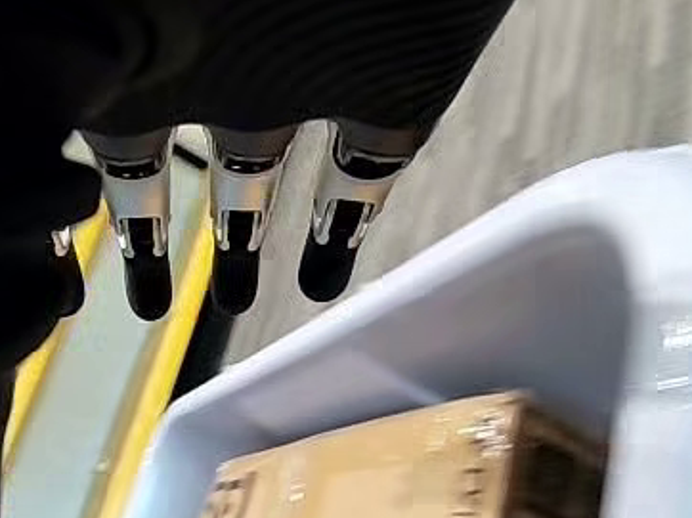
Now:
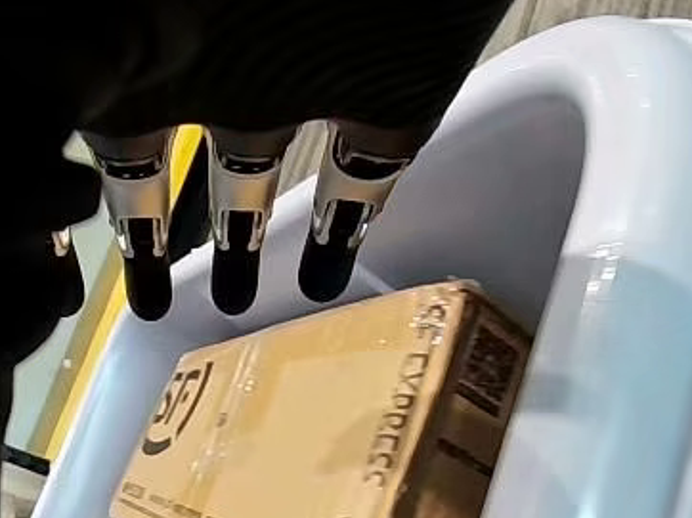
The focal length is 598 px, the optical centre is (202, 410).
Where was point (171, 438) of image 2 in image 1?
out of view
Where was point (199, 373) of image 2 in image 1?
[242, 483]
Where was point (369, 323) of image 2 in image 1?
[416, 436]
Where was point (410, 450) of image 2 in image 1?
out of view
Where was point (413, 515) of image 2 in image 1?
out of view
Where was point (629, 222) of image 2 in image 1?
out of view
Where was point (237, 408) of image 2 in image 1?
out of view
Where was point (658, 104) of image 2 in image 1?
out of view
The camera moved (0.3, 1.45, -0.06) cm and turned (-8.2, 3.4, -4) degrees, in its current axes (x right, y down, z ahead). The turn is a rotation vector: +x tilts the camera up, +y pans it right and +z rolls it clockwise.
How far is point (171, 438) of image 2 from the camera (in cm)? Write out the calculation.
Same point in image 1: out of view, so can't triangulate
Depth ≈ 34.1 cm
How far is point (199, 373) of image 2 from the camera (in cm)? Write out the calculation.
Same point in image 1: (242, 483)
Lens distortion: small
Without the rotation = (242, 483) rotated by (8.2, -3.4, 4) degrees = (204, 398)
Parallax in y = 398 − 373 = 25 px
Pixels from centre = 398 − 410 = -12 px
Depth = (focal length × move down − pixels from centre × move ahead) ÷ parallax = (598 × 1.45 − (-12) × (-0.06)) ÷ 25 = (867.1 − 0.72) ÷ 25 = 866.38 ÷ 25 = 34.7 cm
